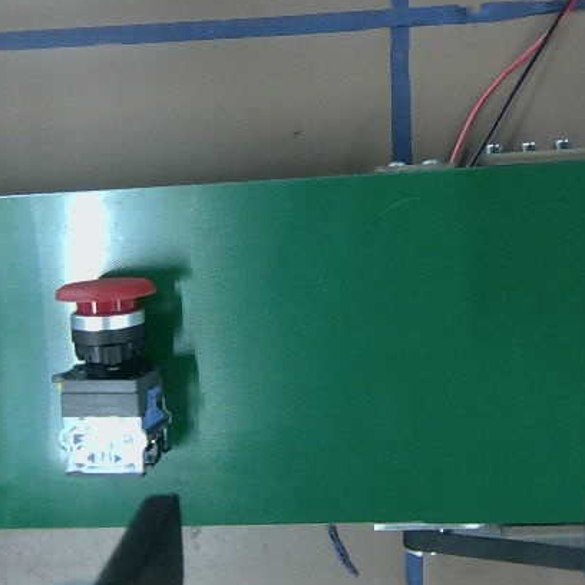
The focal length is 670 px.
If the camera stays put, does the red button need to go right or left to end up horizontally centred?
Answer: right
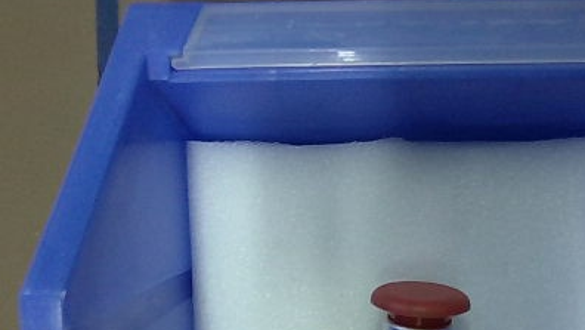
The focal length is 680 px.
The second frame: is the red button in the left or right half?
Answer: right
